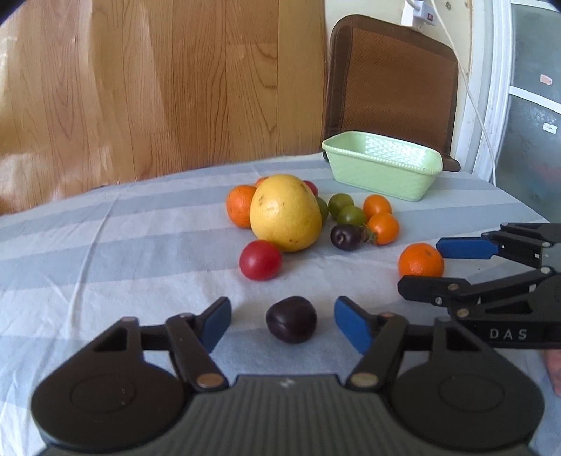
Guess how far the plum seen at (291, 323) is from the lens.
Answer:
I'd say 13.7 centimetres.
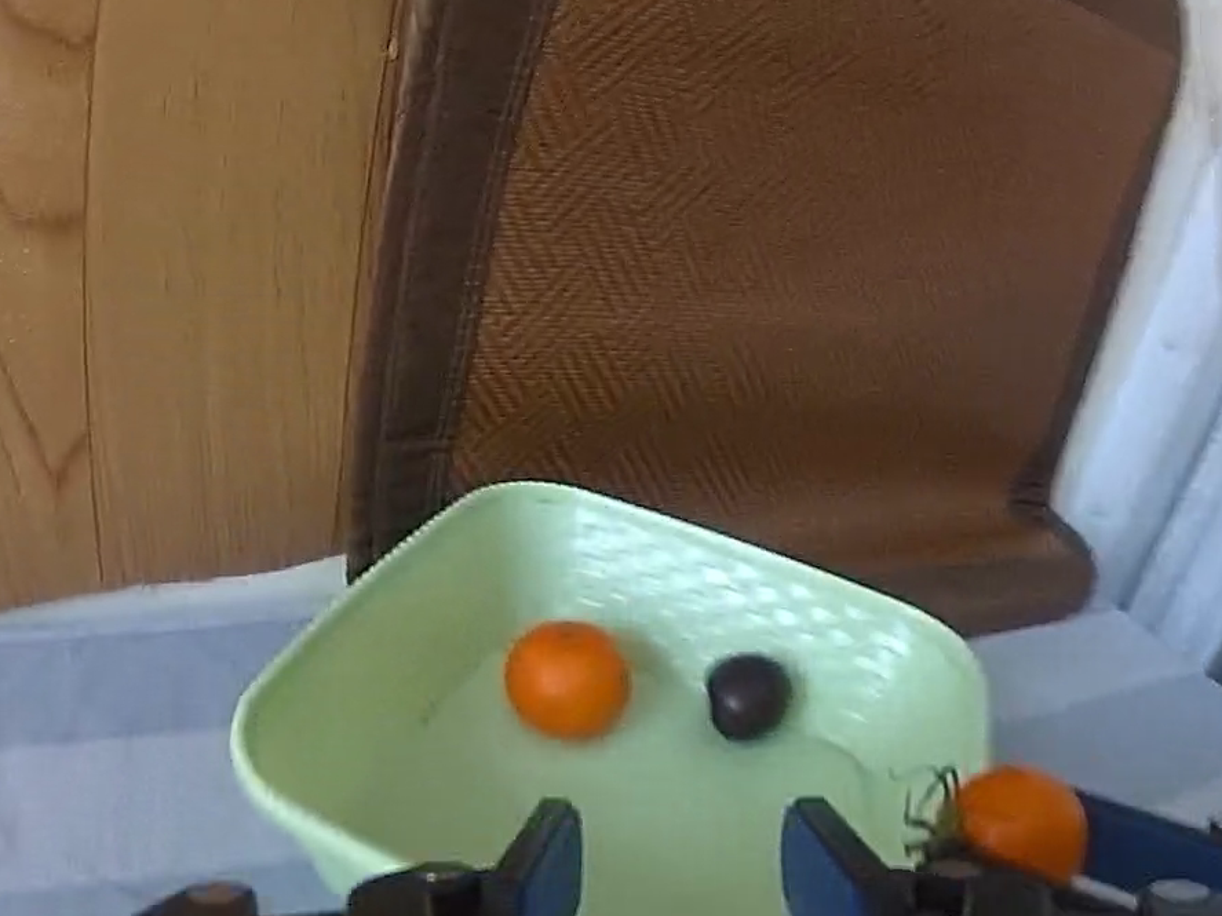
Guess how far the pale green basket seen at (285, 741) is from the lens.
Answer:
I'd say 23.5 centimetres.
